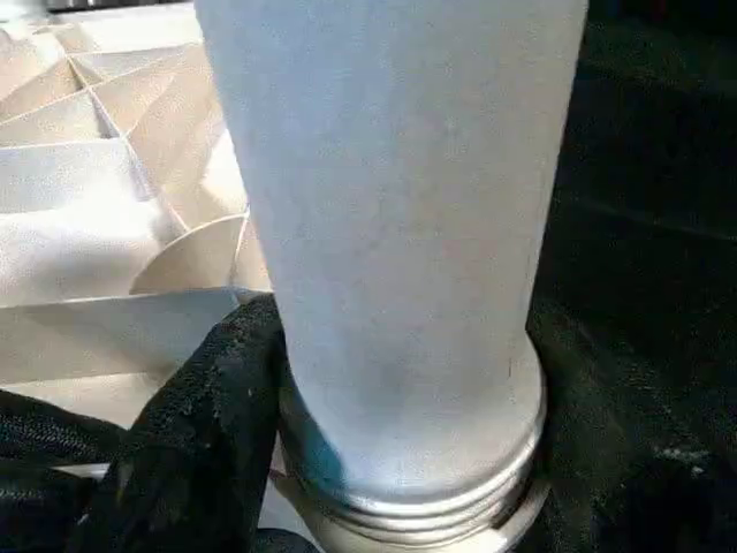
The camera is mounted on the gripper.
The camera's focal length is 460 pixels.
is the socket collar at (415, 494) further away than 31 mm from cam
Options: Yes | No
Yes
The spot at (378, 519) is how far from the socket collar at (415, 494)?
8 mm
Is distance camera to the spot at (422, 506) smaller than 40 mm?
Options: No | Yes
No
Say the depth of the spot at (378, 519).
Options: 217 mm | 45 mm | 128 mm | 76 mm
76 mm
